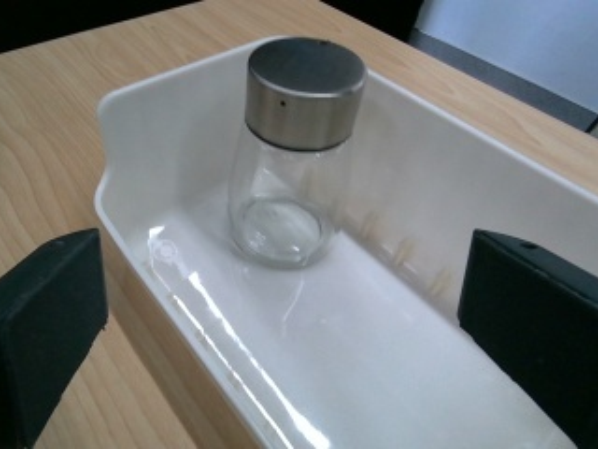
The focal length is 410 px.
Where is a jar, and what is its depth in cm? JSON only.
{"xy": [305, 72], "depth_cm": 16.4}
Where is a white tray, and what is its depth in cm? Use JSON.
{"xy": [346, 365], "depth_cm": 19.6}
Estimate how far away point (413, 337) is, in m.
0.206
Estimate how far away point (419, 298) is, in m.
0.220
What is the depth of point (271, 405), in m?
0.183
